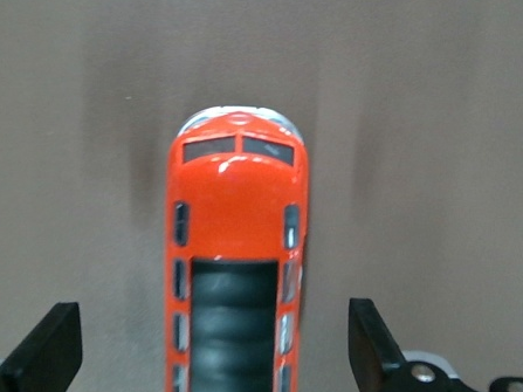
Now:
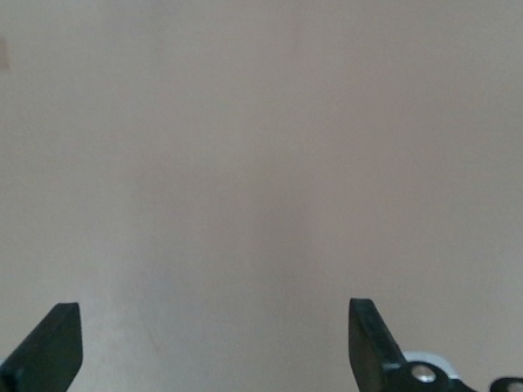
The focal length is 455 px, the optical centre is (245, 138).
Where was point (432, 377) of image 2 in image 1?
on the gripper
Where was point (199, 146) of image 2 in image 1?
[151, 303]
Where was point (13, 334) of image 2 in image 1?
out of view
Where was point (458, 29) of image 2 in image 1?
out of view
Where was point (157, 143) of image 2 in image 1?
[79, 292]
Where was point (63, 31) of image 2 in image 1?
out of view
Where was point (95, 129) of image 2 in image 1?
out of view
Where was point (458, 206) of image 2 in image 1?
out of view
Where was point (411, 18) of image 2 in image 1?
out of view
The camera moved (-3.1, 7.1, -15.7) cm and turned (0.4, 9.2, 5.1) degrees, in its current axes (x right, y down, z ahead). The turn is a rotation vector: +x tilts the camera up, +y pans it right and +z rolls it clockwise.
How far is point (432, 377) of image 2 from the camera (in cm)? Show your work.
In image 1: it moves with the camera, so can't triangulate
Depth: about 10.1 cm
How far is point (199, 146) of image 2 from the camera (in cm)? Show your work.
In image 1: (151, 303)
Lens distortion: small
Corrected for the turn = (151, 303) rotated by (-0.4, -9.2, -5.1) degrees = (88, 326)
Shift in y = 326 - 146 = 180 px
Pixels from centre = 326 - 138 = 188 px
Depth = (focal length * move down - pixels from centre * move ahead) / shift = (455 * 7.1 - 188 * (-15.7)) / 180 = (3230.5 - (-2951.6)) / 180 = 6182.1 / 180 = 34.3 cm
